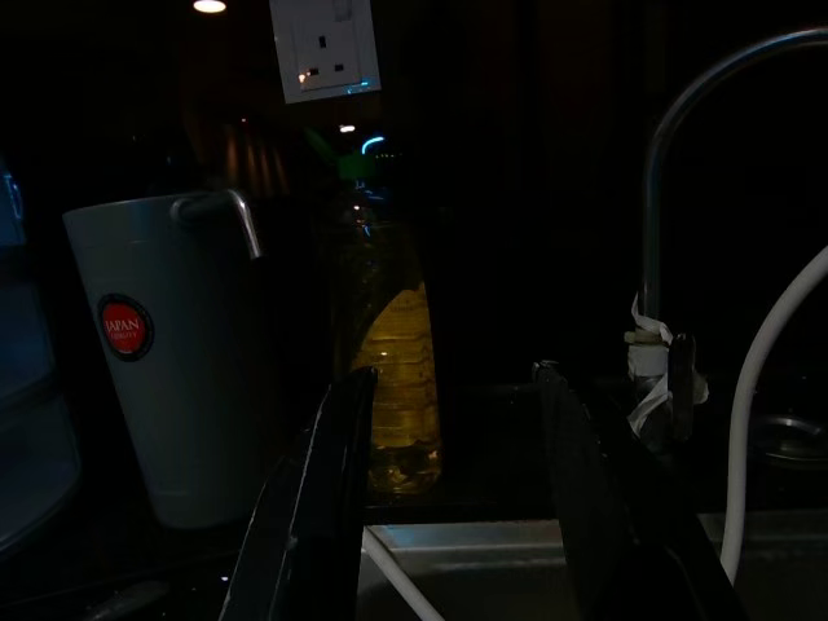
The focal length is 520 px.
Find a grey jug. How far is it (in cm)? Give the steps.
Position in the image: (170, 374)
Edges: (151, 198), (247, 514)
Span in pixels = sqrt((247 - 151)**2 + (514 - 198)**2) = 330 px
True span ~ 23.5 cm
Distance from the camera = focal length * true span / span in pixels = 520 * 23.5 / 330 = 37.0 cm
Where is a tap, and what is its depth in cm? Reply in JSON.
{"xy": [652, 207], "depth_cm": 36.4}
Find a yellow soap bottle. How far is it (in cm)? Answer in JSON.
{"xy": [393, 374], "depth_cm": 40.7}
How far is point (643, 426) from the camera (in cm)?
36.6
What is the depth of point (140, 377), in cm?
35.1
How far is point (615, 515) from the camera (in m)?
0.069
